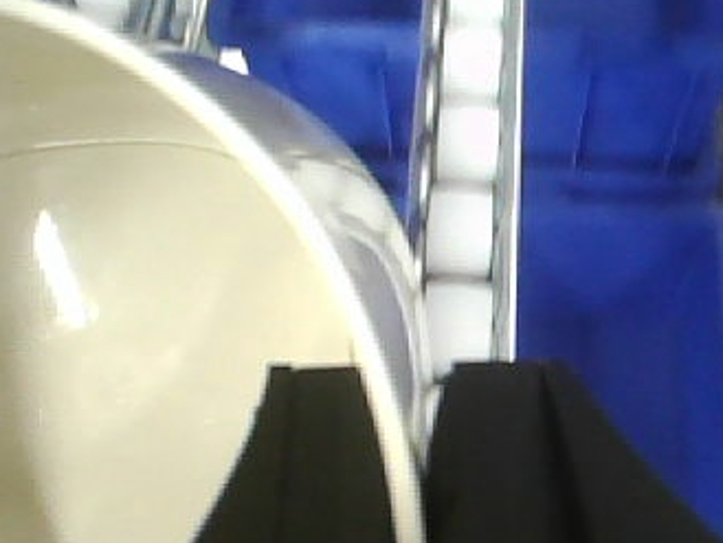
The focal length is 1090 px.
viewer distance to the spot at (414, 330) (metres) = 0.123
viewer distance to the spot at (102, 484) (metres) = 0.179
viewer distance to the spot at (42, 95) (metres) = 0.155
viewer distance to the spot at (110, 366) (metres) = 0.178
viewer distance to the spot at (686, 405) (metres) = 0.817
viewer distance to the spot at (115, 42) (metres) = 0.108
